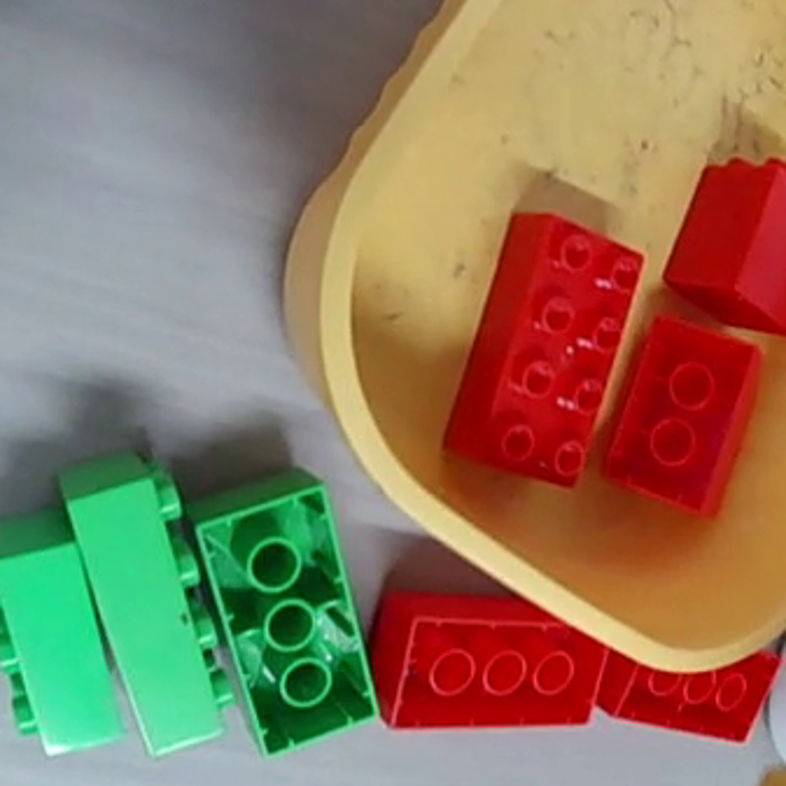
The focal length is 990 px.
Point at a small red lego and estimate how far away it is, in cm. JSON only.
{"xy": [556, 311], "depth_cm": 23.6}
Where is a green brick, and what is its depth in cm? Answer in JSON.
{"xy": [271, 537], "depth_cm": 22.5}
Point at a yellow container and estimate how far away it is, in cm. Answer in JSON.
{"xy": [600, 59], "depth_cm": 25.0}
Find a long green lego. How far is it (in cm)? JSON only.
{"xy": [122, 502], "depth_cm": 20.2}
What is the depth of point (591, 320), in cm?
24.2
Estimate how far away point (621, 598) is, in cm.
24.9
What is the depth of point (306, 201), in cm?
21.5
